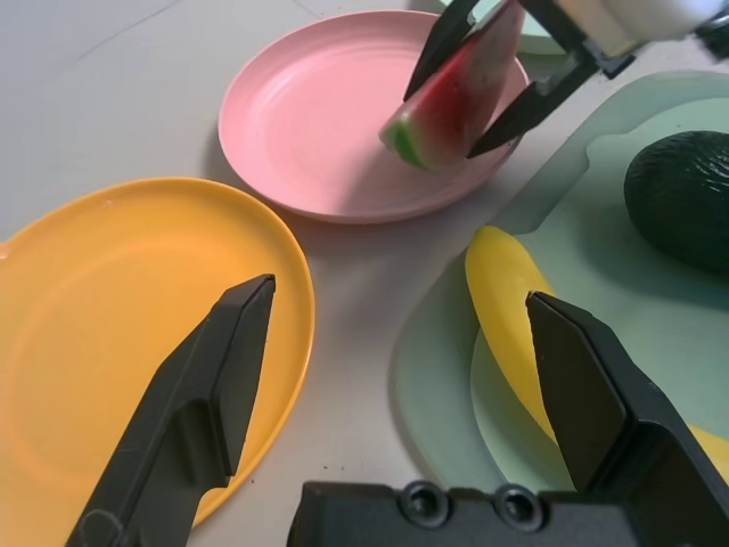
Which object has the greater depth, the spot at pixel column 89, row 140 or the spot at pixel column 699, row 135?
The spot at pixel column 89, row 140, I'd say.
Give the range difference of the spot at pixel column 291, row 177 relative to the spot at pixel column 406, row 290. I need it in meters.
Depth difference is 0.043 m.
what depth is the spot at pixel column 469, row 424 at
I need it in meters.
The depth is 0.200 m.
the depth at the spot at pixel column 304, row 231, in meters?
Looks like 0.270 m.
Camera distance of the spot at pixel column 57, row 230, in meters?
Its depth is about 0.274 m.
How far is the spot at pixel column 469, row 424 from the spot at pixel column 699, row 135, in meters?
Around 0.170 m.
